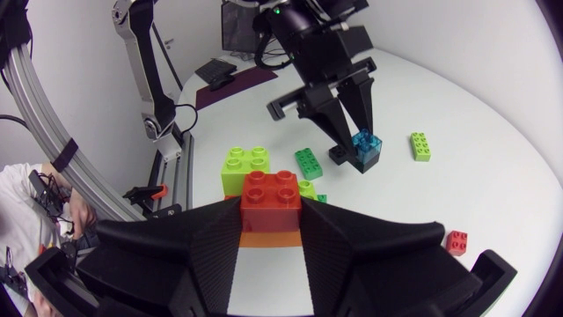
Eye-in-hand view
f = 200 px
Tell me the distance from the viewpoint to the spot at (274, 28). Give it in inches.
8.3
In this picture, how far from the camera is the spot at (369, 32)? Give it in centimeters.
79.6
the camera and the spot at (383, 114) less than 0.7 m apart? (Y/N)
Y.
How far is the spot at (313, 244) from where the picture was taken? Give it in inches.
2.8
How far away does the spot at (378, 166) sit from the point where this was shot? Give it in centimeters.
33.1
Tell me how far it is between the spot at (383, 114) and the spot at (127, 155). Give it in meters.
1.771
